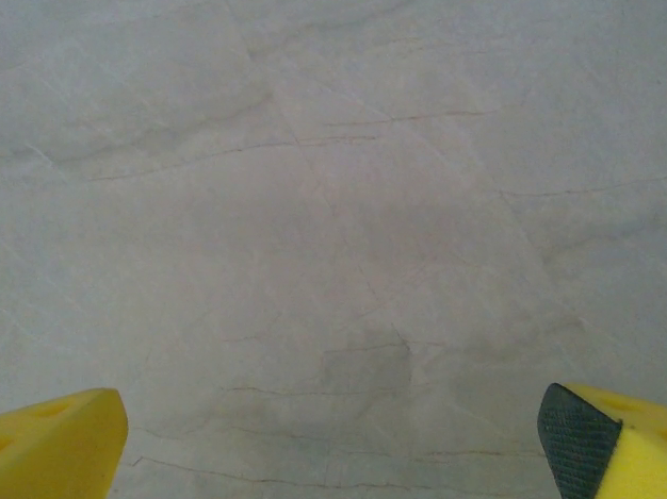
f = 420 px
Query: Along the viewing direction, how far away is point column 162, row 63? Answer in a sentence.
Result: Its depth is about 0.175 m.
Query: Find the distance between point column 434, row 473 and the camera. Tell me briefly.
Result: About 0.126 m.
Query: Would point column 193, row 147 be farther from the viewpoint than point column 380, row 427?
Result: yep
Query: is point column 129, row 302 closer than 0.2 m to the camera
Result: yep
